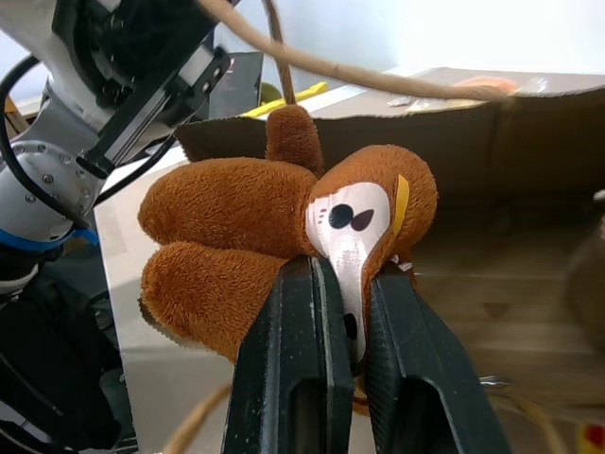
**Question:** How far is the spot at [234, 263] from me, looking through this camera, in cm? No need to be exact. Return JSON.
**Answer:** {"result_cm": 10}

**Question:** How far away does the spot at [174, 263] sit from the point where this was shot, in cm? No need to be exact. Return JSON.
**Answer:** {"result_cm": 10}

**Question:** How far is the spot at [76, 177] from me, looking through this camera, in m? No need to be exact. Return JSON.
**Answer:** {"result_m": 0.22}

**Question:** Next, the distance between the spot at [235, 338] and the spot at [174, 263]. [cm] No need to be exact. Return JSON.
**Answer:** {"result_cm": 3}

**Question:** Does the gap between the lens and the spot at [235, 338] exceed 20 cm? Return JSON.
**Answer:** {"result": false}

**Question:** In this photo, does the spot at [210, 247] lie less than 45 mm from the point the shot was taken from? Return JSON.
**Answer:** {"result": false}

